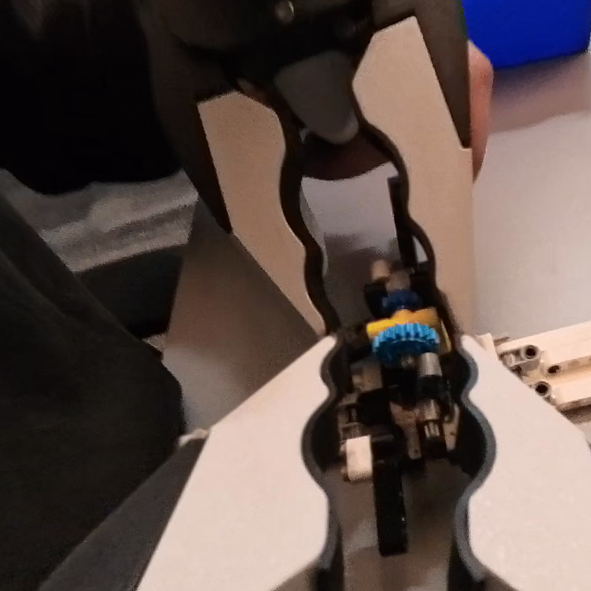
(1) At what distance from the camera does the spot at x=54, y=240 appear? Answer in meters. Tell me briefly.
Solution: Depth: 2.293 m.
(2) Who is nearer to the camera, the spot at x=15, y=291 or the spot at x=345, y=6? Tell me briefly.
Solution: Closer: the spot at x=345, y=6
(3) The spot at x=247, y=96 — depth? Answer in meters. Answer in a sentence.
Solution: The camera is 0.189 m from the spot at x=247, y=96.
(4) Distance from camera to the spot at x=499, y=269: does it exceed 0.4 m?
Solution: no
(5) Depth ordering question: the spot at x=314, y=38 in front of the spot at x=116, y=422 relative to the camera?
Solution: yes
